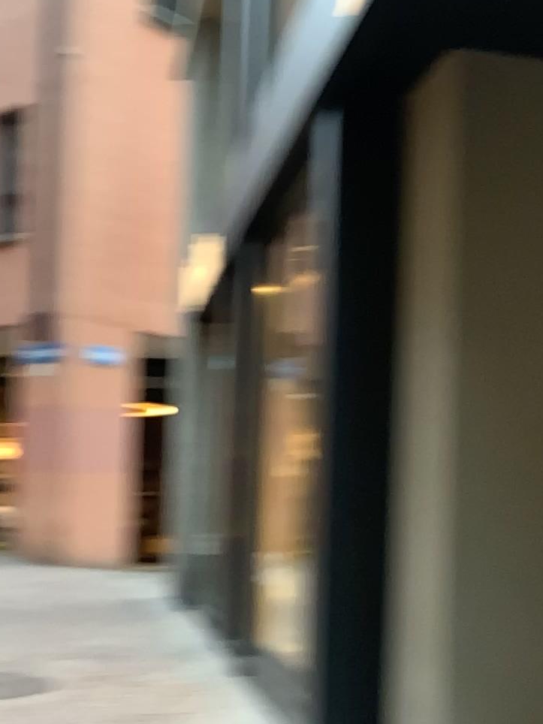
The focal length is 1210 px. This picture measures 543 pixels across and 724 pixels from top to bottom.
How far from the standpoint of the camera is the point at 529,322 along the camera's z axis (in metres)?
4.29

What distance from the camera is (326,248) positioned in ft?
15.7

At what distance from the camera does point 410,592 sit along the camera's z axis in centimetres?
415

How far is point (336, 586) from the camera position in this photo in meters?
4.58

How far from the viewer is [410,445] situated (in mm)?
4255

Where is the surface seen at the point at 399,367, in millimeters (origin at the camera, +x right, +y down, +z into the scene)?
(493, 20, 4672)

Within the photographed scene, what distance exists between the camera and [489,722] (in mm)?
4072

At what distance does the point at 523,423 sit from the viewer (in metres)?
4.23

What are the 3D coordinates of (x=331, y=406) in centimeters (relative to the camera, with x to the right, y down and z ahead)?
(23, 17, 469)

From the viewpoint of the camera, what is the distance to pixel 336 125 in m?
4.74

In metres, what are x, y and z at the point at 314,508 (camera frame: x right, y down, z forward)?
(0.17, 0.57, 4.70)

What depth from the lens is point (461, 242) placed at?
4.28m
